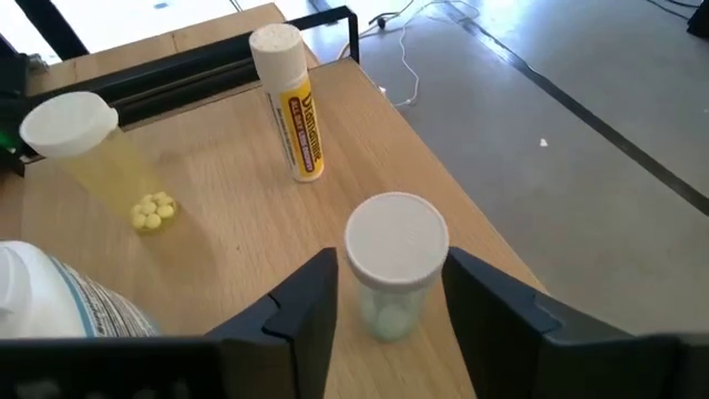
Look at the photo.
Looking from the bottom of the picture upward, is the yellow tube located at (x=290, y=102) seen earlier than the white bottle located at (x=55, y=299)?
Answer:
no
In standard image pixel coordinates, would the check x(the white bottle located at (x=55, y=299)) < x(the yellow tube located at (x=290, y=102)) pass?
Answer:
yes
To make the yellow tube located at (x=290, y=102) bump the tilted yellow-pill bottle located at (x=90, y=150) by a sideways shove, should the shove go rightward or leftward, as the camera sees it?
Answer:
leftward
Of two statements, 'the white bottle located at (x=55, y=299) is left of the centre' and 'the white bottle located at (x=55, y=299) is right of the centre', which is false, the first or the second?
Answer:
the second
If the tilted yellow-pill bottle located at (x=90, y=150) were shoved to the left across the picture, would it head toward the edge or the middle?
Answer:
the edge
